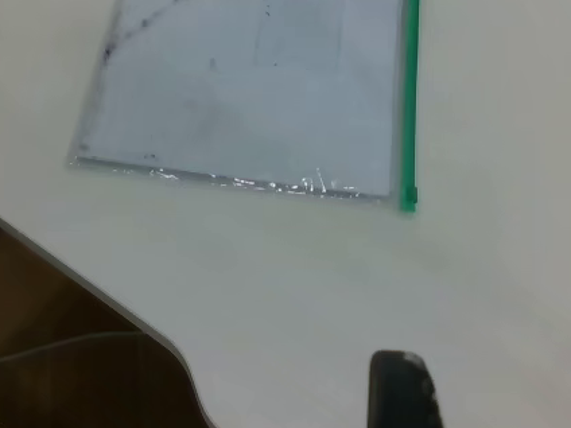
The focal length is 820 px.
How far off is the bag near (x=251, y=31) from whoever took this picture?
62.4 cm
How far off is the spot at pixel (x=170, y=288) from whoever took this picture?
51.2 cm
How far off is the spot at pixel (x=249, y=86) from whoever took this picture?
59.6 cm
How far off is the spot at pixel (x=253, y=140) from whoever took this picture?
57.3 cm
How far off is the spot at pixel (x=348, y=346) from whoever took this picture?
50.1 cm
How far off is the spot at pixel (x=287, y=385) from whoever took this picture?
48.6 cm
